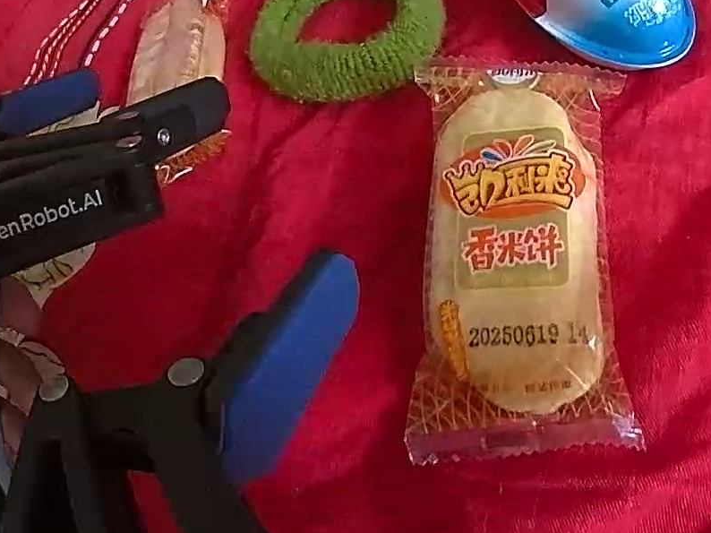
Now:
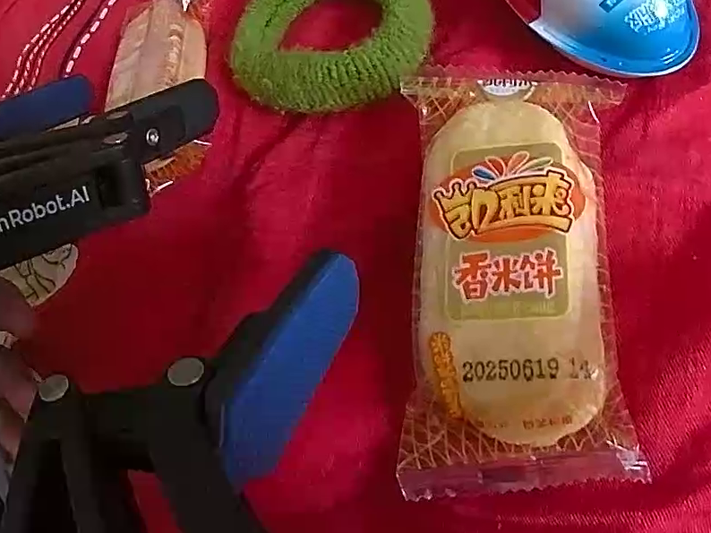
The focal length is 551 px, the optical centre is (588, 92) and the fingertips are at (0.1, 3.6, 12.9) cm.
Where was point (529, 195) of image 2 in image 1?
[533, 175]
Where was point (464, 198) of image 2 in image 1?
[473, 177]
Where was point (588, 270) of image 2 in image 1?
[588, 243]
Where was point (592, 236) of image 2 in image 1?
[592, 214]
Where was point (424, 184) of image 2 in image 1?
[435, 165]
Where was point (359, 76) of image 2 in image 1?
[375, 67]
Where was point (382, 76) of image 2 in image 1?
[397, 67]
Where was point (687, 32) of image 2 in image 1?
[684, 27]
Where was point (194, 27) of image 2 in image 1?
[214, 21]
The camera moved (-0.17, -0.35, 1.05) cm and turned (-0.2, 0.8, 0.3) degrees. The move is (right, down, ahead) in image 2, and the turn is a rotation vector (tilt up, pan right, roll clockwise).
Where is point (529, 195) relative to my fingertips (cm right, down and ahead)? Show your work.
Match in image 1: (533, 175)
Lens distortion: small
With the camera's turn undone = (533, 175) rotated by (0.2, -0.8, -0.3) degrees = (526, 173)
Disparity in y = 173 - 195 = -22 px
Pixels from centre = 173 - 92 = 81 px
Depth = (focal length * move down - pixels from centre * move ahead) / disparity = (551 * (-0.35) - 81 * 1.05) / (-22) = (-192.85 - 85.05) / (-22) = -277.9 / (-22) = 12.6 cm
Right of the camera = (x - centre x) * depth / focal length = (529 - 588) * 12.6 / 551 = -1.3 cm
Down from the camera = (y - centre y) * depth / focal length = (195 - 92) * 12.6 / 551 = 2.4 cm
Offset = (right, down, depth) - fingertips = (-1.3, 2.4, 12.6) - (0.1, 3.6, 12.9) = (-1.4, -1.2, -0.3) cm
If I closed now, would that point be between the fingertips? maybe
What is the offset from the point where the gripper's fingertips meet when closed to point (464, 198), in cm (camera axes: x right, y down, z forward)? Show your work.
Match in image 1: (473, 177)
Lens distortion: small
With the camera's turn undone = (473, 177) rotated by (0.2, -0.8, -0.3) degrees = (465, 176)
Disparity in y = 176 - 198 = -22 px
Pixels from centre = 176 - 92 = 84 px
Depth = (focal length * move down - pixels from centre * move ahead) / disparity = (551 * (-0.35) - 84 * 1.05) / (-22) = (-192.85 - 88.2) / (-22) = -281.05 / (-22) = 12.8 cm
Right of the camera = (x - centre x) * depth / focal length = (464 - 588) * 12.8 / 551 = -2.9 cm
Down from the camera = (y - centre y) * depth / focal length = (198 - 92) * 12.8 / 551 = 2.5 cm
Offset = (right, down, depth) - fingertips = (-2.9, 2.5, 12.8) - (0.1, 3.6, 12.9) = (-3.0, -1.1, -0.1) cm
If I closed now, would that point be between the fingertips? maybe
